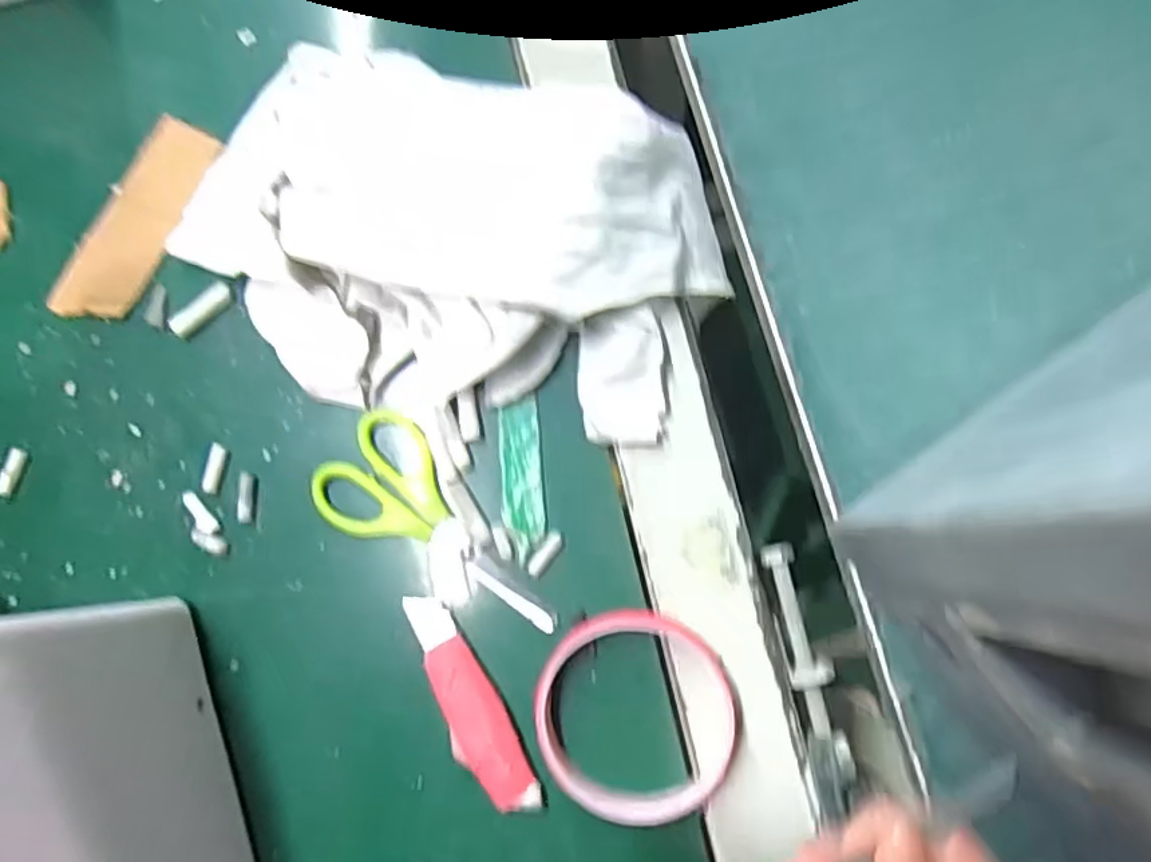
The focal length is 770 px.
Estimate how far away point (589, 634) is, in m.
0.328
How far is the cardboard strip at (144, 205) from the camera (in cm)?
39.8
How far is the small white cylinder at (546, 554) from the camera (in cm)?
35.5
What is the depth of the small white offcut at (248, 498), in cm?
36.9
